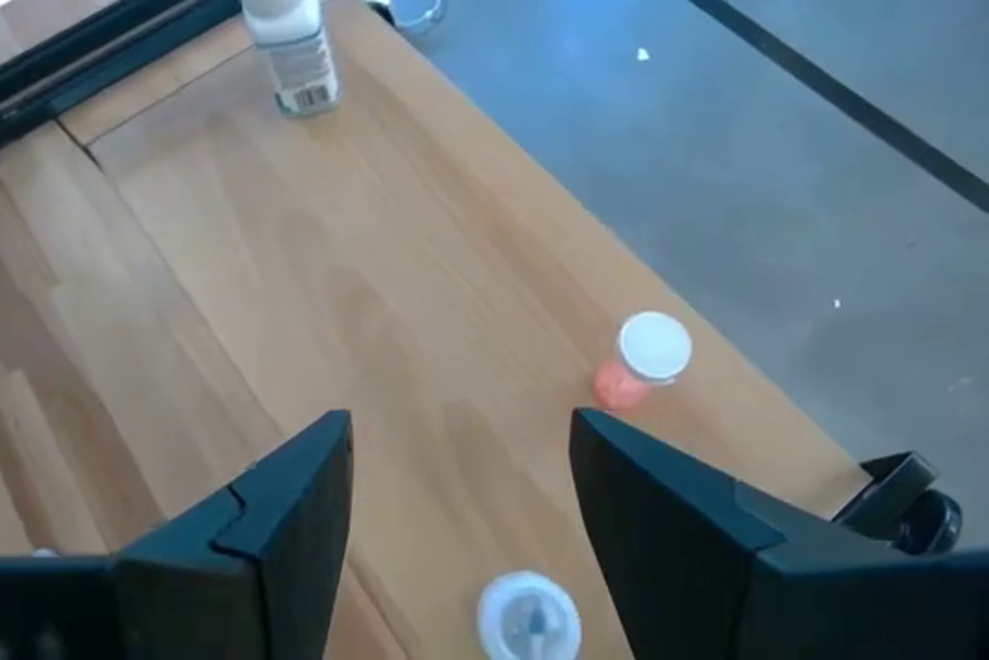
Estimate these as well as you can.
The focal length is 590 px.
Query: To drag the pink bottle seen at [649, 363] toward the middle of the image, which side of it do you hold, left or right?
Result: left
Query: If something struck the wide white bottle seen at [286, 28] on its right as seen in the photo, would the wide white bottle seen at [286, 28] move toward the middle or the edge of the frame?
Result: the edge
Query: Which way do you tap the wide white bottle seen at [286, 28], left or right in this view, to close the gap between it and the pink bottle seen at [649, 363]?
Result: right
